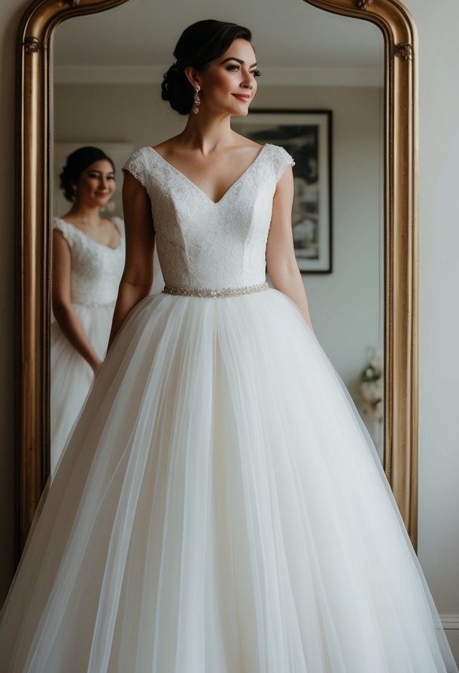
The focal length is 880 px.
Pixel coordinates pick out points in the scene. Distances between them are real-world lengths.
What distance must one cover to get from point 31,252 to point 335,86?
1018 mm

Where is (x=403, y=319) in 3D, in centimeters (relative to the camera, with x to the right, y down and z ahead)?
(51, -5, 259)

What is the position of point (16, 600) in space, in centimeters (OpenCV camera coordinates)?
(-54, 67, 222)

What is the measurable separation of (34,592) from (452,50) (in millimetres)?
1907

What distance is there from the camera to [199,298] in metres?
2.27

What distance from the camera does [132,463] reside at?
2050 millimetres

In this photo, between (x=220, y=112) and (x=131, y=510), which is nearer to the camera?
(x=131, y=510)

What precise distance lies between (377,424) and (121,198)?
1.01m

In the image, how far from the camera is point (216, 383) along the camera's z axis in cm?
211

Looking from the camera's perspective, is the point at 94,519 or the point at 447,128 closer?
the point at 94,519

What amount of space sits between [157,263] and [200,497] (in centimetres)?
80

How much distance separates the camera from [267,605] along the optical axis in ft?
6.27

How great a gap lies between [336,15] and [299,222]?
0.61 meters

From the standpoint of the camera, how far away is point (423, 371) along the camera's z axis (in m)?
2.64

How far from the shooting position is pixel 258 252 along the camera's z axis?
2.35m

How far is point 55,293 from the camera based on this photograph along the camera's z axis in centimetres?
261

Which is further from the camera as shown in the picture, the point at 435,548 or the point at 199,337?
the point at 435,548

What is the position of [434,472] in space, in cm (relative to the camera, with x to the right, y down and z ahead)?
(62, 41, 265)

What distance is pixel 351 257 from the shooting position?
260cm

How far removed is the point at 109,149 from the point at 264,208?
0.54m

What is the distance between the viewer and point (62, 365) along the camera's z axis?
2.62m
